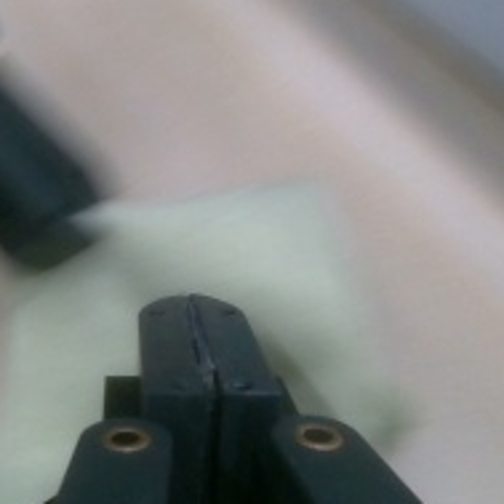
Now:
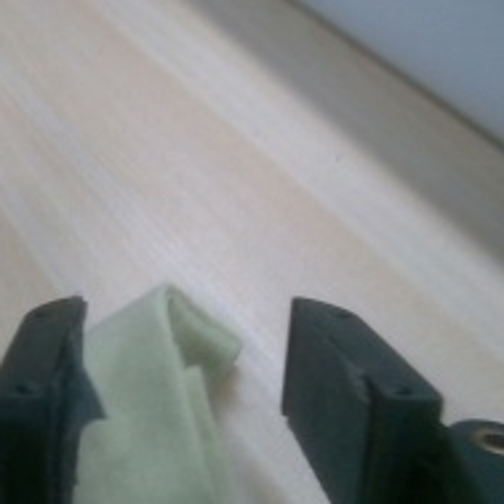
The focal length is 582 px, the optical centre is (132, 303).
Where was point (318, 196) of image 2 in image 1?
[466, 250]
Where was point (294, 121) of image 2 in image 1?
[438, 163]
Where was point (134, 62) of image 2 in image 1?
[257, 76]
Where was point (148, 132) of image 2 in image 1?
[272, 153]
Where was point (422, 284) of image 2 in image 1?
out of view
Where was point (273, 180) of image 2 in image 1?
[414, 225]
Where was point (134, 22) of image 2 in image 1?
[258, 33]
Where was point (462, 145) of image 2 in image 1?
out of view
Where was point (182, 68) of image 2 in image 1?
[311, 89]
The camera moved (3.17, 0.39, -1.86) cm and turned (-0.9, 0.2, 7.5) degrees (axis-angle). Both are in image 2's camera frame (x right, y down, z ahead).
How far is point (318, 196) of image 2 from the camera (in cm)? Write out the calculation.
Same point in image 1: (466, 250)
Lens distortion: small
Corrected for the turn = (466, 250) rotated by (0.9, -0.2, -7.5) degrees = (454, 198)
Shift in x = 454 - 318 = 136 px
Pixels from centre = 454 - 132 = 322 px
Depth = (focal length * move right - pixels from centre * move ahead) / shift = (582 * 3.17 - 322 * (-1.86)) / 136 = (1844.94 - (-598.92)) / 136 = 2443.86 / 136 = 18.0 cm
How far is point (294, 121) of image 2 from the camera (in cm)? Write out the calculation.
Same point in image 1: (438, 163)
Lens distortion: small
Corrected for the turn = (438, 163) rotated by (0.9, -0.2, -7.5) degrees = (415, 115)
Shift in x = 415 - 294 = 121 px
Pixels from centre = 415 - 132 = 283 px
Depth = (focal length * move right - pixels from centre * move ahead) / shift = (582 * 3.17 - 283 * (-1.86)) / 121 = (1844.94 - (-526.38)) / 121 = 2371.32 / 121 = 19.6 cm
